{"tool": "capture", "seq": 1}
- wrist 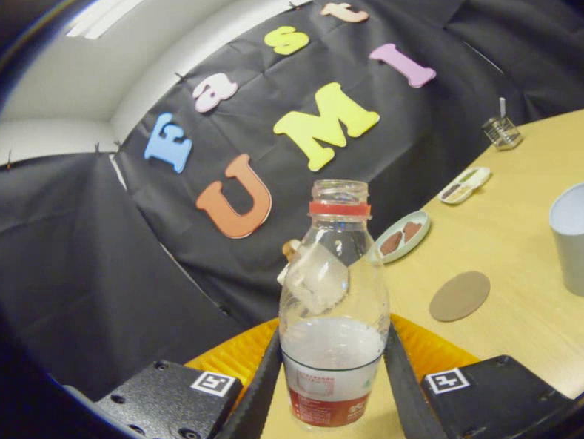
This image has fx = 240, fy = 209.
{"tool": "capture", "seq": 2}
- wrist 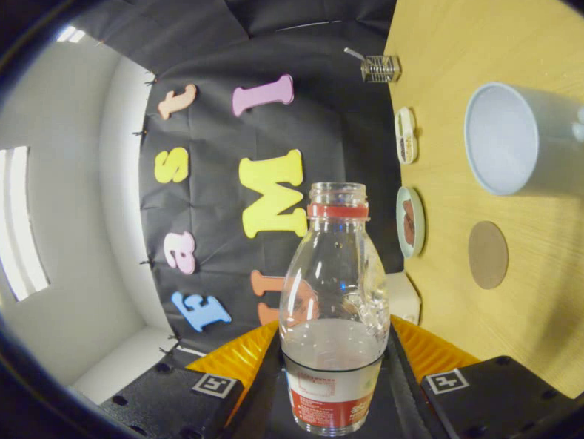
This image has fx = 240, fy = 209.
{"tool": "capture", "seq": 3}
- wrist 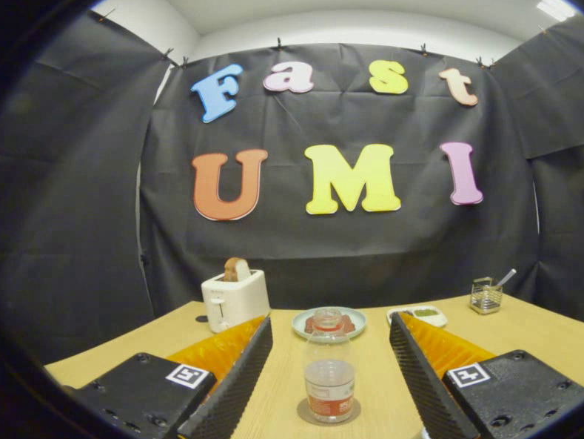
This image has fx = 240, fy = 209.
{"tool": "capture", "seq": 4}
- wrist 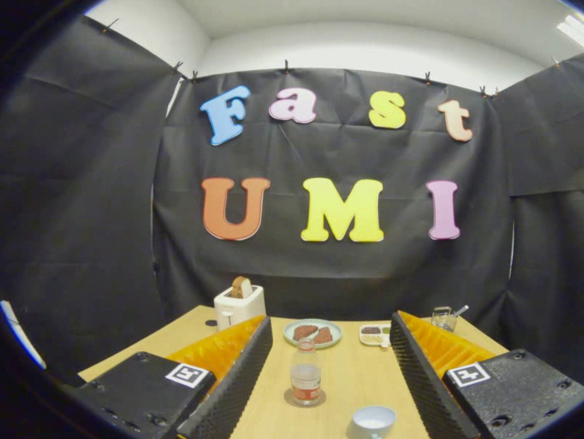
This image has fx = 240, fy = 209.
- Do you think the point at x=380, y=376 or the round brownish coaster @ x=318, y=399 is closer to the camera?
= round brownish coaster @ x=318, y=399
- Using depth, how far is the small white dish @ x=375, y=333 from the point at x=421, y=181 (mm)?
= 759
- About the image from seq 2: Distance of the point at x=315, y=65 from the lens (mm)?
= 797
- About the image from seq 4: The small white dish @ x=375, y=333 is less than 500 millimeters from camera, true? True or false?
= False.
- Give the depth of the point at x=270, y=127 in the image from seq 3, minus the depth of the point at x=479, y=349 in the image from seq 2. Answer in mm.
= 700
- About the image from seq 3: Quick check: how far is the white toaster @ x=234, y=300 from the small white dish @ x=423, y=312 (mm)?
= 509
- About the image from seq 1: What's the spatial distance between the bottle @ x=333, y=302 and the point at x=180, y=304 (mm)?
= 958
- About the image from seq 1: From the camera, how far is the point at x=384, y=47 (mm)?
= 750
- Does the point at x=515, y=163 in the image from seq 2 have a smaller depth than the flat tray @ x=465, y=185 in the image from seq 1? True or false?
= True.
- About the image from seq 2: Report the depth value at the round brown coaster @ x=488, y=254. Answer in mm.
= 224
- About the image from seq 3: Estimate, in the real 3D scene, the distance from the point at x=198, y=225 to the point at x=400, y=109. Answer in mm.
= 987
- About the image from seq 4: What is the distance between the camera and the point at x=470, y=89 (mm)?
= 958
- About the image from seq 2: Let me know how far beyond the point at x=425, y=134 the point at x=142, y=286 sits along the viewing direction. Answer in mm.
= 978
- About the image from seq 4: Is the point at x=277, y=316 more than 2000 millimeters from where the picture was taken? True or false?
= False.
